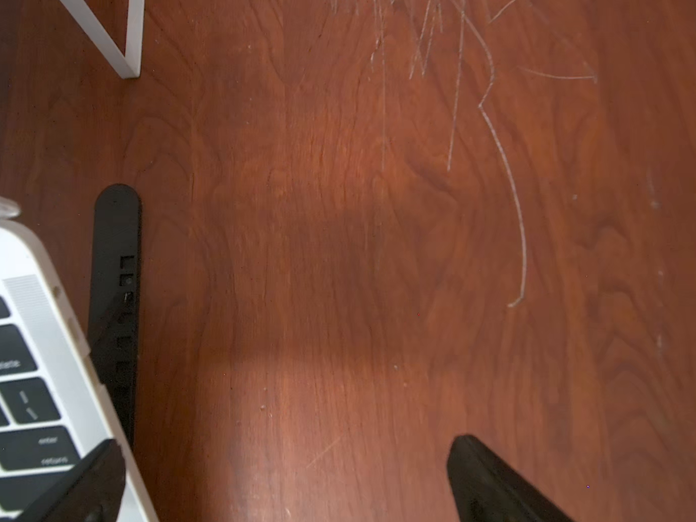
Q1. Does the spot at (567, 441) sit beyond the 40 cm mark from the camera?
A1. No

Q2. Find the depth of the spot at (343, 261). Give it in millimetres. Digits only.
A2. 207

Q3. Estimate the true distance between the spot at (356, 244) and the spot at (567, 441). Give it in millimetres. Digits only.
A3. 143

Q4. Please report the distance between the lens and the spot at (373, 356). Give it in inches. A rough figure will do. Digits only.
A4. 8

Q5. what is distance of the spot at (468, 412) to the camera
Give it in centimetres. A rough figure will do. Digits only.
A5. 19

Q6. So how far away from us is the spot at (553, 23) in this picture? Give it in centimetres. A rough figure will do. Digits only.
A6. 24

